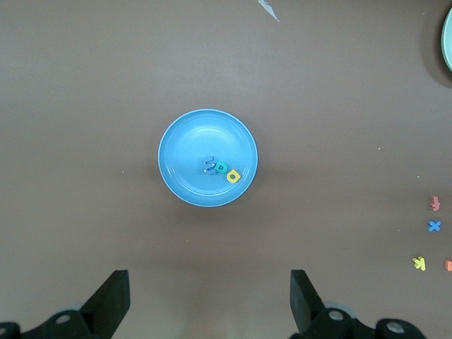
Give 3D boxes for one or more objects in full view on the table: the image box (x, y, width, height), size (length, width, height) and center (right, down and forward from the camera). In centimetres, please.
1. blue plate: [158, 109, 100, 98]; [19.2, 19.1, 1.9]; [-3.6, -2.2, 55.7] cm

